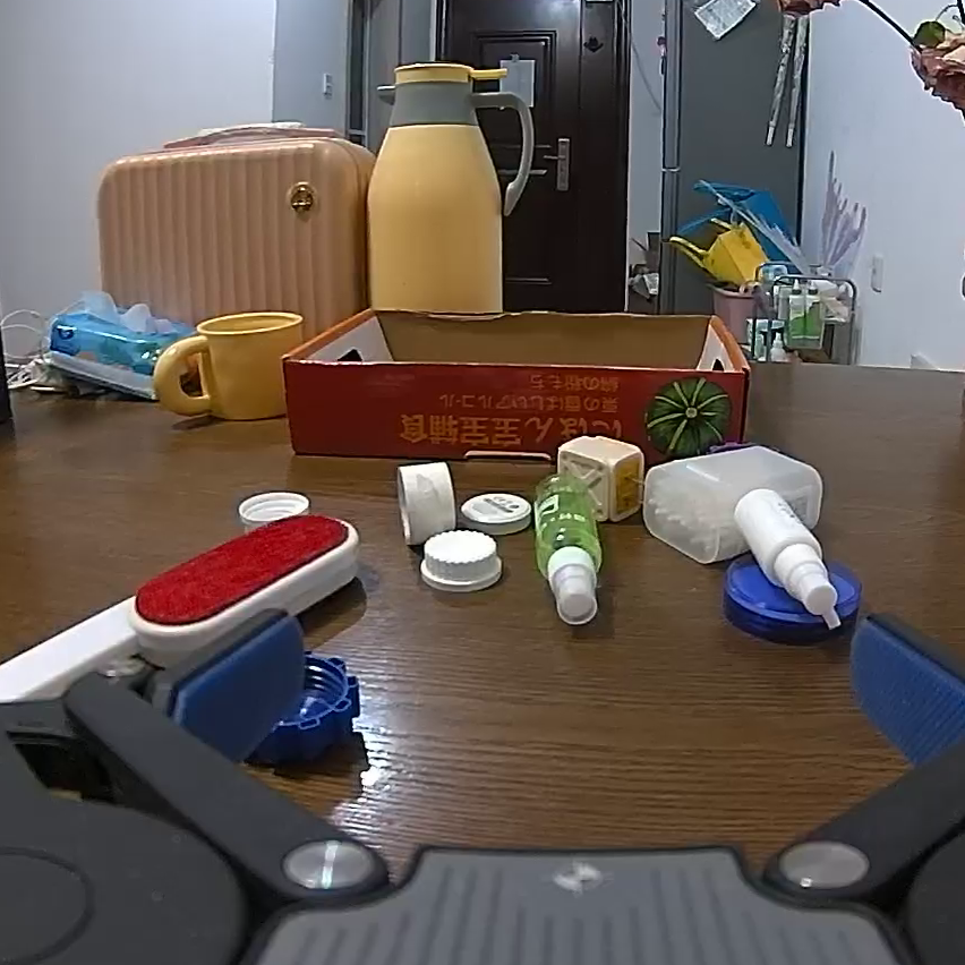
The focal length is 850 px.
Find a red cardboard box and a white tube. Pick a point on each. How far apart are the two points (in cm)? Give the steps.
Red cardboard box: at (385, 382), depth ≈ 57.3 cm
White tube: at (788, 551), depth ≈ 36.6 cm
Offset in the image plane ≈ 24.3 cm
Depth offset = 57.3 - 36.6 = 20.7 cm
Straight-line distance = √(offset in the image plane² + depth offset²) = √(24.3² + 20.7²) = 31.9 cm
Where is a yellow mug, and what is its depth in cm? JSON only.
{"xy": [235, 351], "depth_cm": 66.1}
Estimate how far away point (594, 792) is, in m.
0.273
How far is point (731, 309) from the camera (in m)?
2.996
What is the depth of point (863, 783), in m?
0.272
